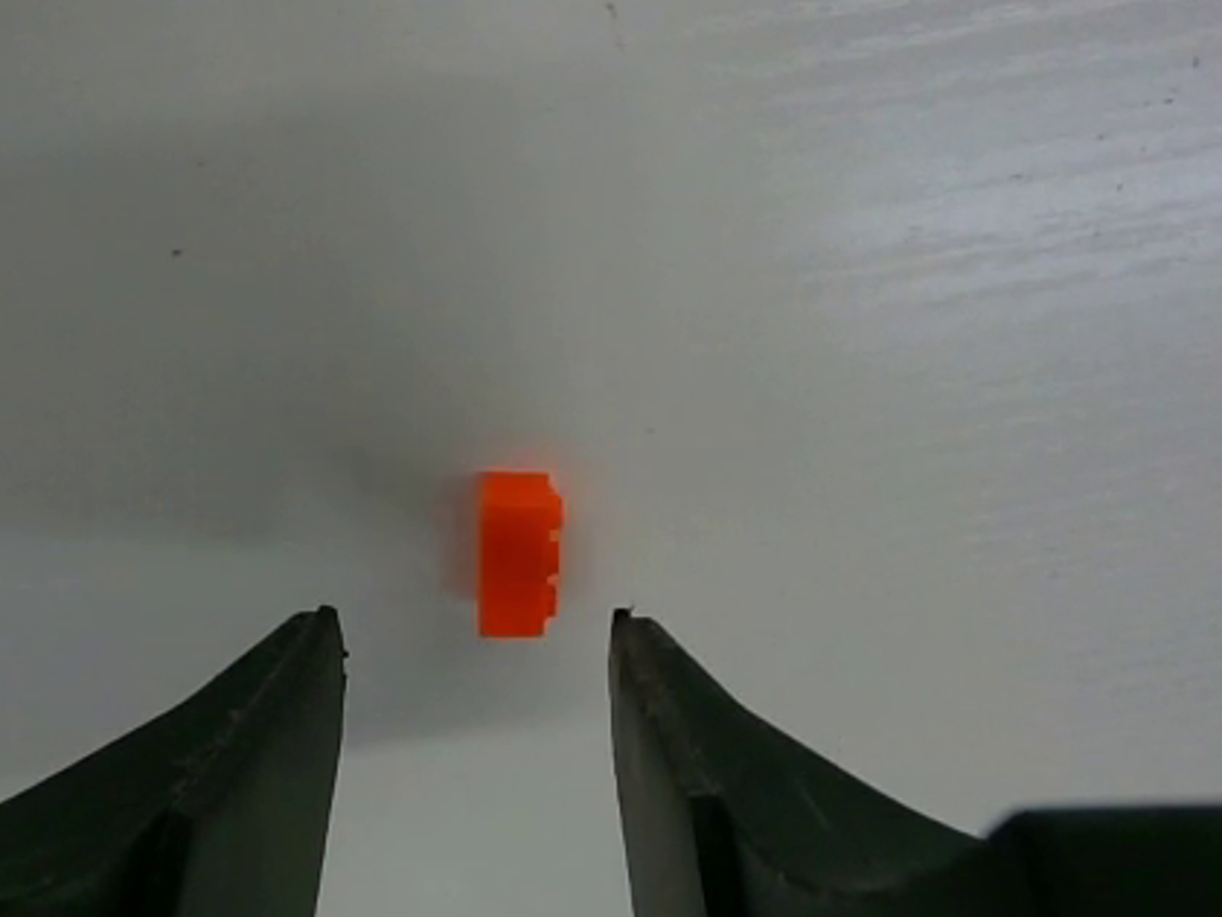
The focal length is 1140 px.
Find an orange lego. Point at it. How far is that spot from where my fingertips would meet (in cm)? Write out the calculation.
Where the fingertips would meet: pixel (471, 638), depth: about 14.9 cm
Orange lego: pixel (516, 554), depth: about 15.8 cm
Ahead = object depth - fingertip depth = 15.8 - 14.9 = 0.9 cm
Right of the fingertips: about 0.6 cm
Down from the fingertips: about -1.0 cm
Straight-line distance = sqrt(ahead^2 + right^2 + down^2) = sqrt(0.9^2 + 0.6^2 + (-1.0)^2) = 1.5 cm
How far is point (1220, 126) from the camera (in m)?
0.13
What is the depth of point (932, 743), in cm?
18.9
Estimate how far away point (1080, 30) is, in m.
0.12
